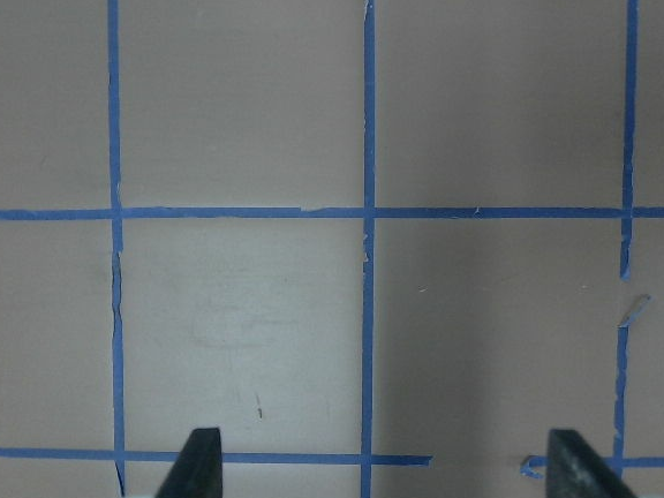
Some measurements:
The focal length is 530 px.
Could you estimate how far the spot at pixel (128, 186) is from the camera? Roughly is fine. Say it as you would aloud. fifty-one centimetres
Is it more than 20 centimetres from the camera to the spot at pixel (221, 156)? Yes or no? yes
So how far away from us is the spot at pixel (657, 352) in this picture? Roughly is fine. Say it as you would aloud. fifty centimetres
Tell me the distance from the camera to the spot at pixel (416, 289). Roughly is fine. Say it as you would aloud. fifty-one centimetres
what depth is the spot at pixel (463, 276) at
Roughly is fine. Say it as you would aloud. fifty centimetres
